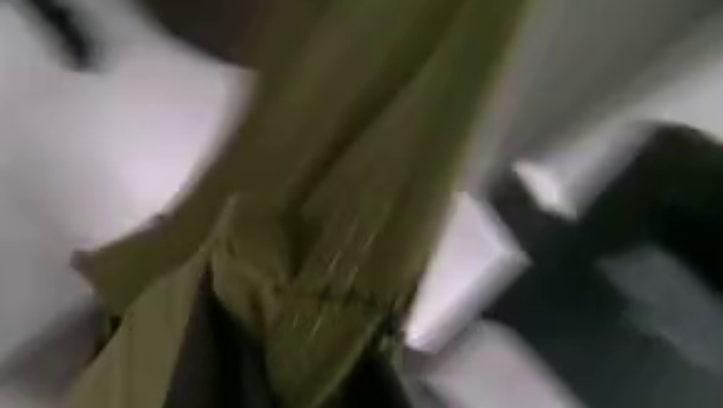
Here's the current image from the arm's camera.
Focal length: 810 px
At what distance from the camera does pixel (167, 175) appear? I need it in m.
Around 0.926 metres.
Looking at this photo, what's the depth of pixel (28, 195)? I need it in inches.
33.1 inches, roughly.
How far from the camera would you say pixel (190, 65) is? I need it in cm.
Pixel (190, 65) sits about 98.7 centimetres away.
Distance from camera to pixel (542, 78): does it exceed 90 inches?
no
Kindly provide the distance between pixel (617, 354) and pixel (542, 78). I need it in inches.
The distance is about 33.4 inches.
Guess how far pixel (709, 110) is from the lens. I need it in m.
Roughly 0.857 metres from the viewpoint.
